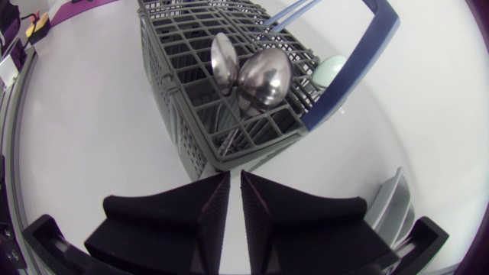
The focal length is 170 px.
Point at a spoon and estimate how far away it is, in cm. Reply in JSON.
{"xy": [265, 72], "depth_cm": 8.1}
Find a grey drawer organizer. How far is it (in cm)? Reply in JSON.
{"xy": [182, 23], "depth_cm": 11.4}
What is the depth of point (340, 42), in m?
0.496
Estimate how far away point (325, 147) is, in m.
0.269
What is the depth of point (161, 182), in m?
0.171
